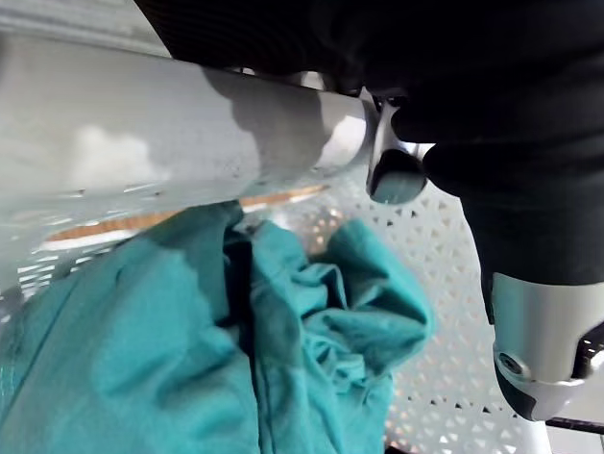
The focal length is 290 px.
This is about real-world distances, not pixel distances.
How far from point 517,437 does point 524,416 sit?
0.13m

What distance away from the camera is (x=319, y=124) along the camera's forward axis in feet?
0.26

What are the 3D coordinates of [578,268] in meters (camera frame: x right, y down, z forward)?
(0.047, 0.007, 0.047)

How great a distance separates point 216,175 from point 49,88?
3.1 centimetres

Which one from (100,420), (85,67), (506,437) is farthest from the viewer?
(506,437)

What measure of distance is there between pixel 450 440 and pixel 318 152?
0.21m

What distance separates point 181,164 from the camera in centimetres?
6.1

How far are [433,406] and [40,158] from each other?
22.8 cm

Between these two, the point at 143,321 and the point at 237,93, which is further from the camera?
the point at 143,321

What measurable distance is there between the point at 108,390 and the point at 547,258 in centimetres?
11.5

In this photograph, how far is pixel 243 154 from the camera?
0.228 feet

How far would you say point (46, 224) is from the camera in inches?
2.49

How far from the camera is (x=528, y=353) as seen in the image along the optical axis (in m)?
0.06

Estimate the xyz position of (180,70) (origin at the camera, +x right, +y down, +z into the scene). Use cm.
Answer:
(-2.4, -3.0, 5.8)

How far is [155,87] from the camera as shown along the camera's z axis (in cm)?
5.4

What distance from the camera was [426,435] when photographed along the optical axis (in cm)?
19.1

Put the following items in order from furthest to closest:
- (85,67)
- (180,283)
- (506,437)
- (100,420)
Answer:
(506,437), (180,283), (100,420), (85,67)

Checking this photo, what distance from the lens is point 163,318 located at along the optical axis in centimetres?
10.1

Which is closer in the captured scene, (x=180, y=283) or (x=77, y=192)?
(x=77, y=192)

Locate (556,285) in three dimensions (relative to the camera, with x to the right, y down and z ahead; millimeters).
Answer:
(46, 11, 51)

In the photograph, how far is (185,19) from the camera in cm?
6.7

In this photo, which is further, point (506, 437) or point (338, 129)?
point (506, 437)
